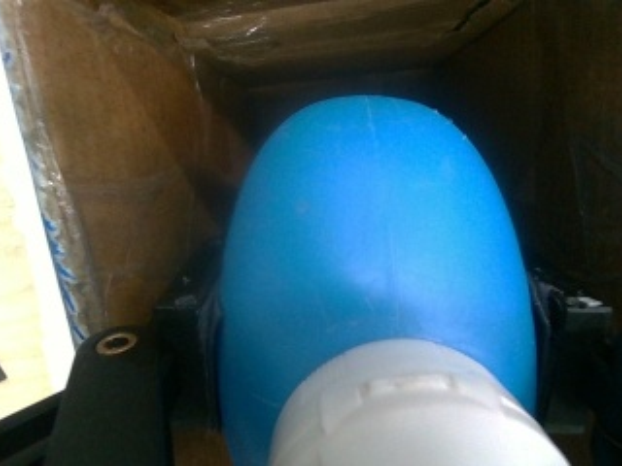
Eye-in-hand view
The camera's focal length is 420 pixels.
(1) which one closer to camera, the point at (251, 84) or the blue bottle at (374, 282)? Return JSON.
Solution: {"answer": "blue bottle at (374, 282)"}
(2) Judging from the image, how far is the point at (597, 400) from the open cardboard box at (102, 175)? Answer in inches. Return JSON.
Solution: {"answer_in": 3.8}
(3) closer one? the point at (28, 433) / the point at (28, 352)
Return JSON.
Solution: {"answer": "point at (28, 433)"}
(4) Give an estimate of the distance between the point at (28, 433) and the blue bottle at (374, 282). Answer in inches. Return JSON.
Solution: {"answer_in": 2.4}
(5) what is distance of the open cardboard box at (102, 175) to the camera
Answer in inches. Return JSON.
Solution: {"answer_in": 2.9}
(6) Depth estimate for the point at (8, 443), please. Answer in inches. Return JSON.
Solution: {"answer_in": 2.6}
